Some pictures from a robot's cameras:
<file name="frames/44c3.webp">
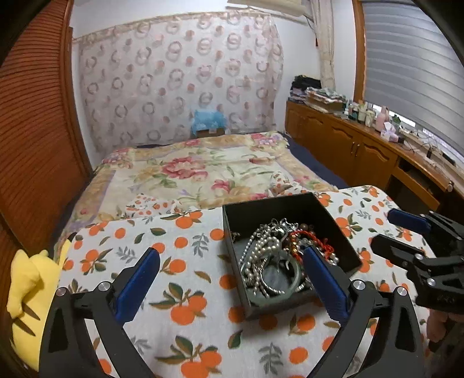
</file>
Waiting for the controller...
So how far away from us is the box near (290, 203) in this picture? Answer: Roughly 23.4 cm.
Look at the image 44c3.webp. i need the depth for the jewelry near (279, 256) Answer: Roughly 20.1 cm from the viewpoint.
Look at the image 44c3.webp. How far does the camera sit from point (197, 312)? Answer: Somewhere near 16.4 cm.
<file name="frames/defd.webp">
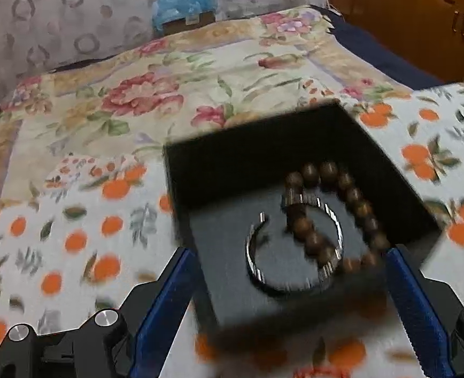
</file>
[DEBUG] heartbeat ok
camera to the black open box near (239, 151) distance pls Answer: 22.9 cm.
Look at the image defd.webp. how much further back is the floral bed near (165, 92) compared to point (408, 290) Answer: 87.5 cm, approximately.
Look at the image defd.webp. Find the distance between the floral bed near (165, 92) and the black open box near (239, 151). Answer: About 80.7 cm, straight-line.
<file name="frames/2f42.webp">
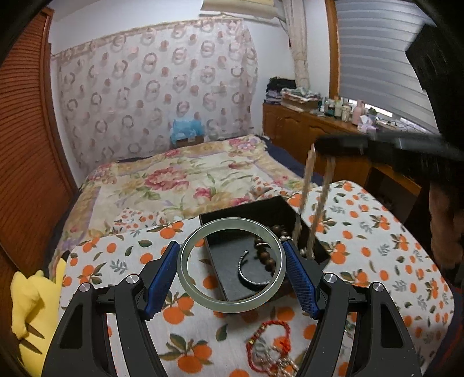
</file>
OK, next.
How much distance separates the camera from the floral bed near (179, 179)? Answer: 98.2 cm, roughly.
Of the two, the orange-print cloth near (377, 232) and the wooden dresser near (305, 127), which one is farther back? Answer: The wooden dresser is deeper.
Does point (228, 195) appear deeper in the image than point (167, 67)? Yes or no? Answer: No
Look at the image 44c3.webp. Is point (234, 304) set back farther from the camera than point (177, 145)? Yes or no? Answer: No
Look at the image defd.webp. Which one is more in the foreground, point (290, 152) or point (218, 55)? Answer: Going with point (290, 152).
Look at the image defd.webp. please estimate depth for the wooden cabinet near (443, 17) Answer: Maybe 109.9 cm.
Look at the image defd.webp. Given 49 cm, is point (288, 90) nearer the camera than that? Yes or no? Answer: No
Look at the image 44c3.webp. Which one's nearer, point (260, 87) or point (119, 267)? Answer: It's point (119, 267).
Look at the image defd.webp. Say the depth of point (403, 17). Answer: Maybe 134.1 cm.
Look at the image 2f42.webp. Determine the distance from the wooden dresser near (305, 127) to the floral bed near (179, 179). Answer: They're about 128.0 cm apart.
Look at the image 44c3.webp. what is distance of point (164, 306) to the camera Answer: 16.6 cm.
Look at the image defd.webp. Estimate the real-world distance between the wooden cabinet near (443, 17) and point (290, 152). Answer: Looks like 143.5 cm.
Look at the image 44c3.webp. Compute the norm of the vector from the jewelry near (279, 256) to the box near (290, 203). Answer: 7.4 cm or so.
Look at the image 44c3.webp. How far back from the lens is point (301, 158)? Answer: Roughly 110.3 cm from the viewpoint.
